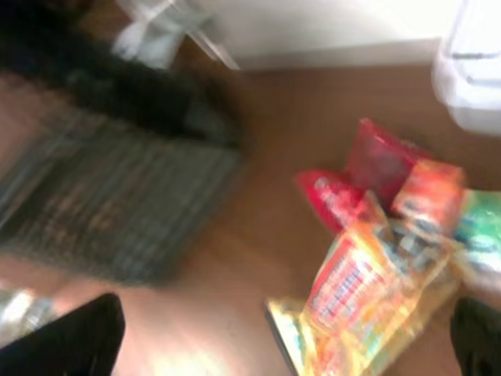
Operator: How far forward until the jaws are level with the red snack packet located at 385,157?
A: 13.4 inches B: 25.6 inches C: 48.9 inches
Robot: A: 13.4 inches
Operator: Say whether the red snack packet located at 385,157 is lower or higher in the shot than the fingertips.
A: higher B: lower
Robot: A: higher
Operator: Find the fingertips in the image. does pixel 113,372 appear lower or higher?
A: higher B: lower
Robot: B: lower
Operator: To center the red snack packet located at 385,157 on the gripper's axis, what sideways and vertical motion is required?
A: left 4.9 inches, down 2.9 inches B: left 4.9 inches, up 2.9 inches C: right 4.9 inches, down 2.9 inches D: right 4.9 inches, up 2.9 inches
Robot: C: right 4.9 inches, down 2.9 inches
